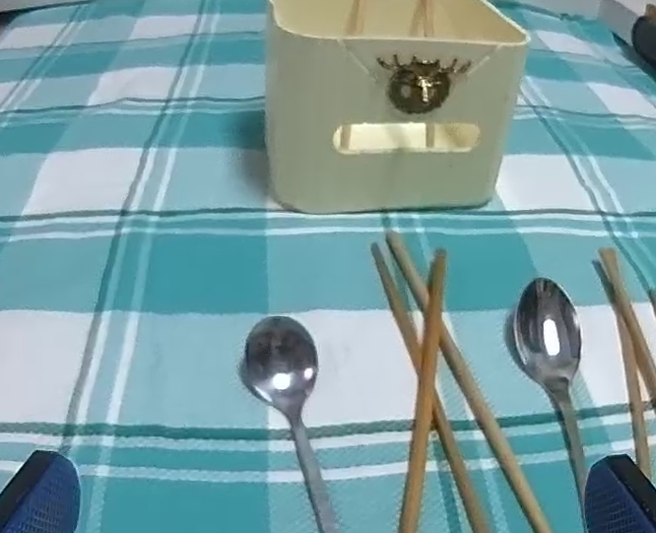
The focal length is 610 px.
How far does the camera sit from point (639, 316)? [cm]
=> 34.6
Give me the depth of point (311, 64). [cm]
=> 33.3
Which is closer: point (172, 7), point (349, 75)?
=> point (349, 75)
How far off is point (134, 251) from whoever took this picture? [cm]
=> 36.3
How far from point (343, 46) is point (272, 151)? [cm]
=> 9.4
